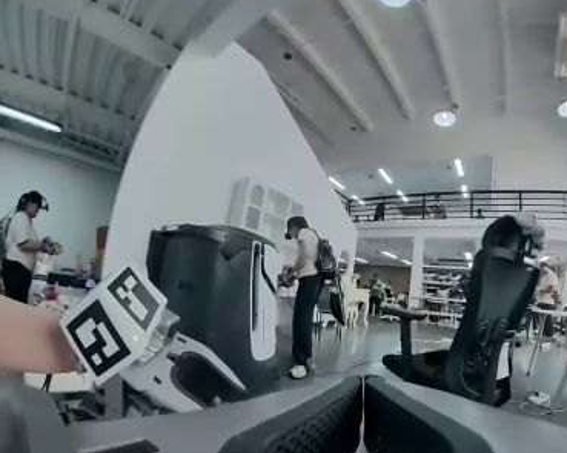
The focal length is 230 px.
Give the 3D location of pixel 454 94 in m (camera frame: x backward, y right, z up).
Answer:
(-4.398, 3.882, 3.535)

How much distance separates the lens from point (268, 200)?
300.8 cm

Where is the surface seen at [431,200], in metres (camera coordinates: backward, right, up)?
(-5.511, 3.969, 0.850)

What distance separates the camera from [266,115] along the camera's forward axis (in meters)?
3.095

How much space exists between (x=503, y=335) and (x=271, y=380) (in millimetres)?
1506

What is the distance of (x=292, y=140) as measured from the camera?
346.7 cm

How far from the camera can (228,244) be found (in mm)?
1351

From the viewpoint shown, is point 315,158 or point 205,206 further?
point 315,158

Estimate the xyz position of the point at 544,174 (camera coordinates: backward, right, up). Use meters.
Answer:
(-3.280, 6.068, 1.638)

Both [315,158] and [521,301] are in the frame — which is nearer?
[521,301]

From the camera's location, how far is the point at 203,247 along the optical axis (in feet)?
4.311

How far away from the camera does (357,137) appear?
269.47 inches

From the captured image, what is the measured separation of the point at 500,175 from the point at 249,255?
20.785ft

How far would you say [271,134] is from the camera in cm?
316.3

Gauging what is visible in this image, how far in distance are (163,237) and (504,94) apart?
23.140ft

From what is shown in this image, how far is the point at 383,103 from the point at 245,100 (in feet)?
15.590

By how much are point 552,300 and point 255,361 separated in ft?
14.833

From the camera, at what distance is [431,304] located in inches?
187.66

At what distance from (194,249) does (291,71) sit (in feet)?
18.825

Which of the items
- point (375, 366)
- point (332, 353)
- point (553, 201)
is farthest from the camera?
point (553, 201)

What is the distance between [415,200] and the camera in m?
5.796

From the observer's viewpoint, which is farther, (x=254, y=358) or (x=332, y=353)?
(x=332, y=353)

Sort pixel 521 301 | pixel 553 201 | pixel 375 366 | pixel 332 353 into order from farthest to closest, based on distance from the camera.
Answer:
pixel 553 201 > pixel 332 353 > pixel 375 366 > pixel 521 301
